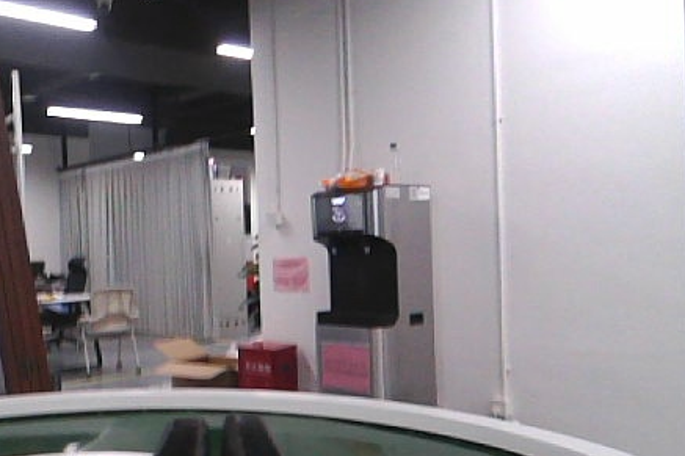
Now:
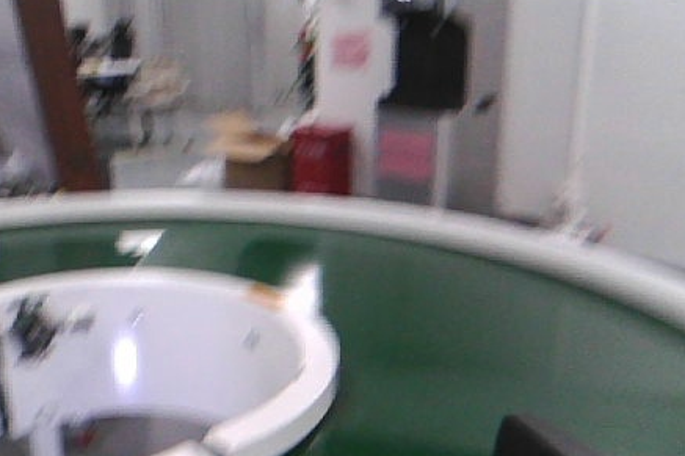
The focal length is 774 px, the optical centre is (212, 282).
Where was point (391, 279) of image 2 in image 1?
[334, 455]
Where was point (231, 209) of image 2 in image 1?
[179, 397]
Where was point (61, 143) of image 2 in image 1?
[14, 348]
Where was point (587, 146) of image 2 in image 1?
[517, 355]
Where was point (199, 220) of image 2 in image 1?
[148, 412]
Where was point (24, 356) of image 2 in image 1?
out of view
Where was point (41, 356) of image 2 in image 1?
out of view
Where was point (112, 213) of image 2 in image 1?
[61, 405]
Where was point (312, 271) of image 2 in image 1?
hidden
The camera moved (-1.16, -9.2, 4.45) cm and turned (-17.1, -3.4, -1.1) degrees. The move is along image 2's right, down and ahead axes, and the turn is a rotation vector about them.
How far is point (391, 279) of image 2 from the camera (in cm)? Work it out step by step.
Same point in image 1: (334, 455)
Lens distortion: small
Without the rotation = (334, 455) rotated by (17.1, 3.4, 1.1) degrees = (378, 224)
Disparity in y = 224 − 279 = -55 px
Pixels from centre = 224 − 282 = -58 px
Depth = (focal length × move down − pixels from centre × move ahead) ÷ disparity = (774 × (-9.2) − (-58) × 4.45) ÷ (-55) = (-7120.8 − (-258.1)) ÷ (-55) = -6862.7 ÷ (-55) = 124.8 cm
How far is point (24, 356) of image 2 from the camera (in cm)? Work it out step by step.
Same point in image 1: out of view, so can't triangulate
Depth ≈ 114.2 cm
